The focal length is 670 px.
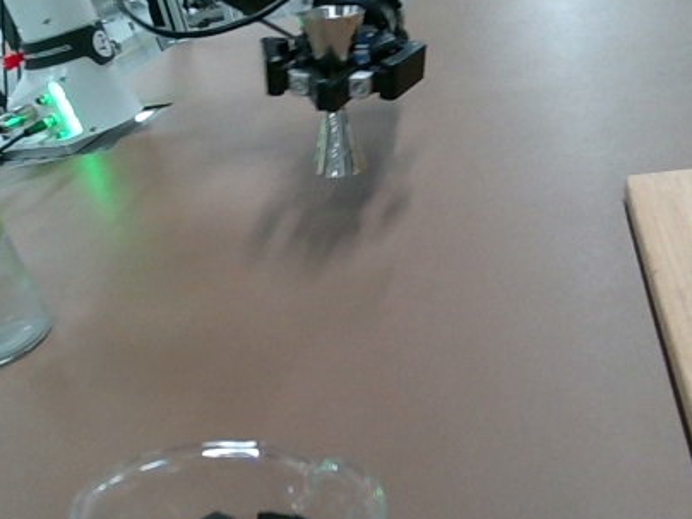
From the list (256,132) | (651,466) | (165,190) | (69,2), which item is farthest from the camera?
(69,2)

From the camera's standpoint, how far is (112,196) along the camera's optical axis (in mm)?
727

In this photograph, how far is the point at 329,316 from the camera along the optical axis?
0.435 m

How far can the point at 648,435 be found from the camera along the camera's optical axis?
11.81 inches

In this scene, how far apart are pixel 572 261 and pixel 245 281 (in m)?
0.230

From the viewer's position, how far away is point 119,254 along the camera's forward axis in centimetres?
59.0

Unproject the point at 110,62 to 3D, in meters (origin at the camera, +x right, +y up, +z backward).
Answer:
(-0.344, 0.287, -0.955)

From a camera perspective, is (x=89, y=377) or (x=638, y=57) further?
(x=638, y=57)

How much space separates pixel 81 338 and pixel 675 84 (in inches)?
22.97

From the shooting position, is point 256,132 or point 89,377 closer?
point 89,377

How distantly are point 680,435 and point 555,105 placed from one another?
447mm

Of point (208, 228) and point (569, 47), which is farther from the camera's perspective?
point (569, 47)

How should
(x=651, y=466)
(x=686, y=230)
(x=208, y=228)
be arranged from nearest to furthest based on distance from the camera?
(x=651, y=466) < (x=686, y=230) < (x=208, y=228)

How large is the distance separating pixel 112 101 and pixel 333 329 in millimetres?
691

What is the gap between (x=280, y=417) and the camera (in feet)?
1.176

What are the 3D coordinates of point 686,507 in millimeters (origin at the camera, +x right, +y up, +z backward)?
(134, -98, -265)

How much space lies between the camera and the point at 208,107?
973 millimetres

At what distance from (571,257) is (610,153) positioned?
0.537 ft

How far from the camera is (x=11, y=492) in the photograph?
348mm

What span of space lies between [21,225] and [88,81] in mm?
304

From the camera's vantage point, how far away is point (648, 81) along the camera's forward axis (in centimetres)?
68.0

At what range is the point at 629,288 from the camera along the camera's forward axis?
0.396 meters

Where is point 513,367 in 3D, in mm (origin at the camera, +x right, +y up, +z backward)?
(88, -58, -357)
